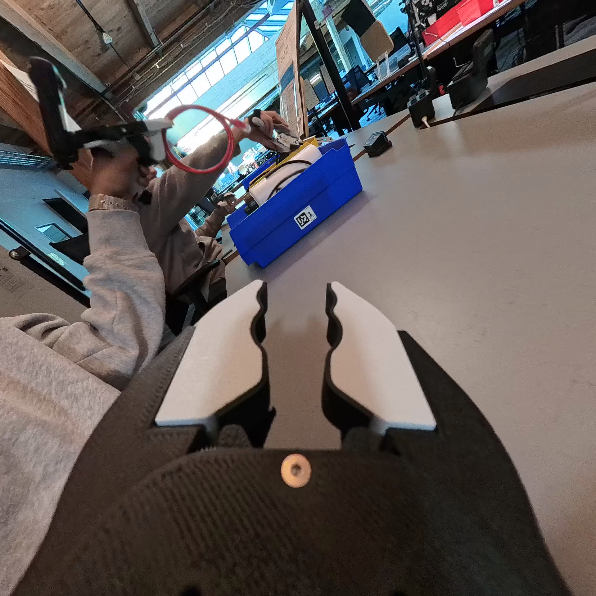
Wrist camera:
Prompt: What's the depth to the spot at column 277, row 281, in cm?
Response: approx. 44.0cm

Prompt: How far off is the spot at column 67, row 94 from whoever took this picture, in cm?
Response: approx. 412.6cm

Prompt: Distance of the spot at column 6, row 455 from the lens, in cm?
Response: approx. 20.5cm

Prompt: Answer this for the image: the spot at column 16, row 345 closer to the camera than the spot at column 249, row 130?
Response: yes

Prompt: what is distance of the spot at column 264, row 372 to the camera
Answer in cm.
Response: approx. 7.6cm

